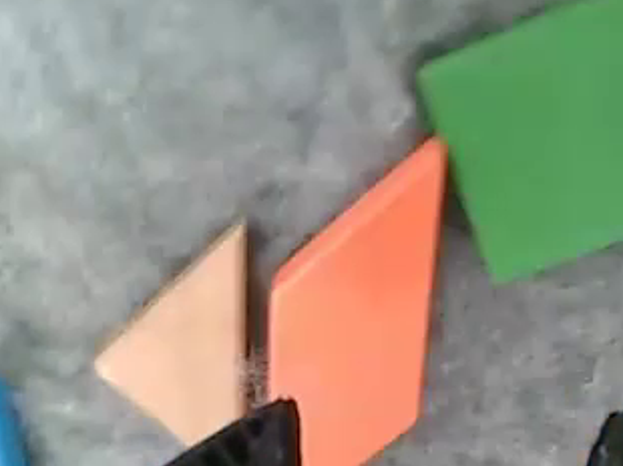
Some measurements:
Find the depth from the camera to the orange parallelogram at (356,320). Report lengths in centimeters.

14.7

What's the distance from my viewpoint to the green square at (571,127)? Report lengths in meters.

0.135

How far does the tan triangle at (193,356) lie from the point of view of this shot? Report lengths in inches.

6.0

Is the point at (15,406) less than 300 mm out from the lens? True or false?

true

